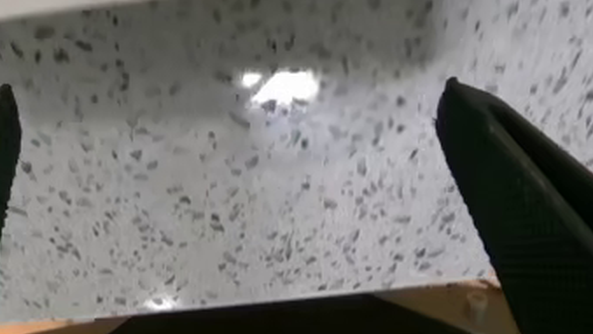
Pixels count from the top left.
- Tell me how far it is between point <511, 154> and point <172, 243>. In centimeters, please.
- 9.5 cm
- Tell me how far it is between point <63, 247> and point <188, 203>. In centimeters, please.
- 3.9 cm
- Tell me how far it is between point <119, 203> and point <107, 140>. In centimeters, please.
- 2.0 cm
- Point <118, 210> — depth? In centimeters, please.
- 15.2 cm
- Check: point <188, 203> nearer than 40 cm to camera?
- Yes
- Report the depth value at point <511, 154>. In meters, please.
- 0.103 m
